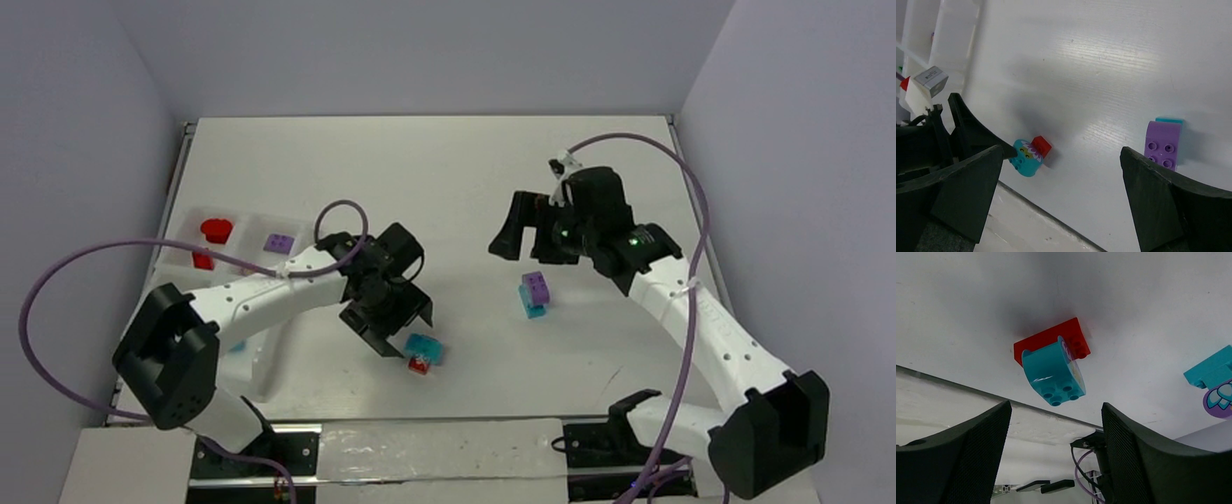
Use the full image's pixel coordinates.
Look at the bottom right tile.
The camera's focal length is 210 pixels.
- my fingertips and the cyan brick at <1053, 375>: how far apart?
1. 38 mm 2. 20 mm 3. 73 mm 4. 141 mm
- 2.
